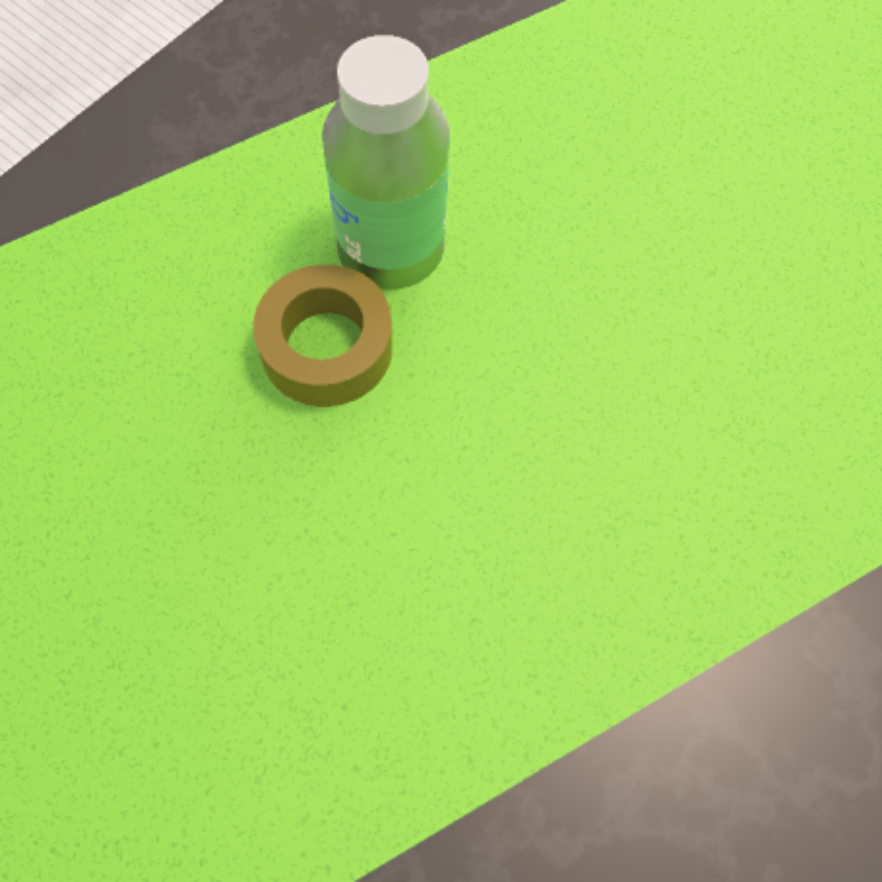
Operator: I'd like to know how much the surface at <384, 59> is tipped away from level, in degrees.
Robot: Approximately 0 deg
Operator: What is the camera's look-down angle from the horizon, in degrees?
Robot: Approximately 66 deg
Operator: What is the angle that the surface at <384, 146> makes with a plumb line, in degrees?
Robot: Approximately 28 deg
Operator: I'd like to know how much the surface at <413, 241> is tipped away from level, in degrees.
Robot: Approximately 90 deg
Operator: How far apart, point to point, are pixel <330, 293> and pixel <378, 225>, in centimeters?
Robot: Approximately 4 cm
